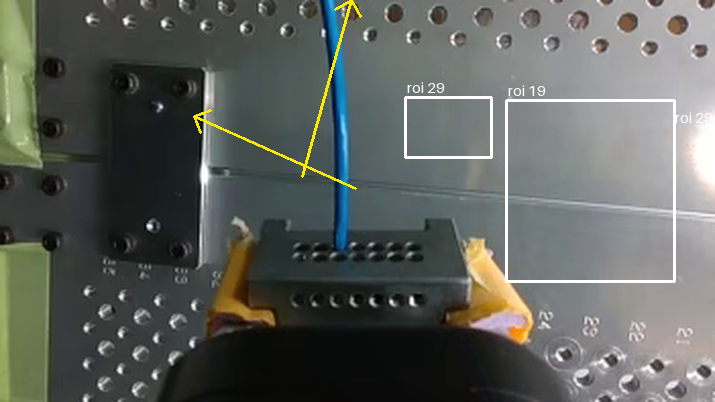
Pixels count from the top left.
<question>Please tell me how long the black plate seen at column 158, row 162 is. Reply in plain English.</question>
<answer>Maybe 9.8 cm.</answer>
